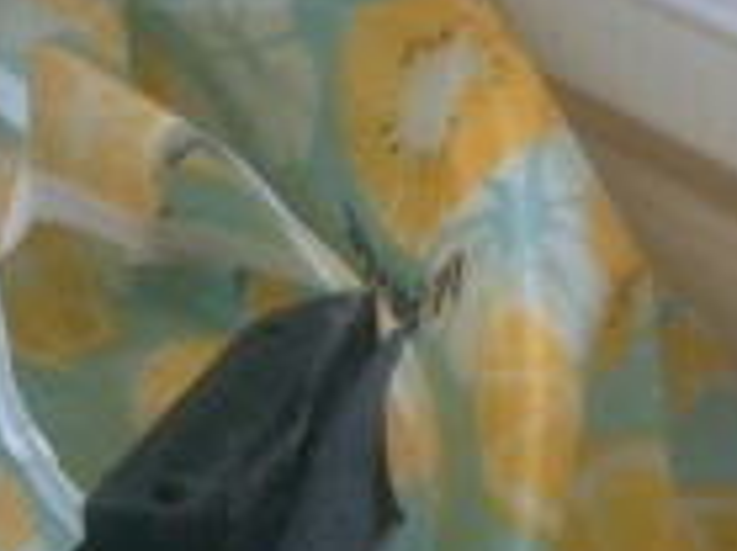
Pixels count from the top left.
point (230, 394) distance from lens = 8.6 centimeters
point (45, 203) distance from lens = 20.4 centimeters
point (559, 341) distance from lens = 13.2 centimeters
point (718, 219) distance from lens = 27.3 centimeters
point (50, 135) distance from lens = 20.5 centimeters
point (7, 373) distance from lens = 19.3 centimeters
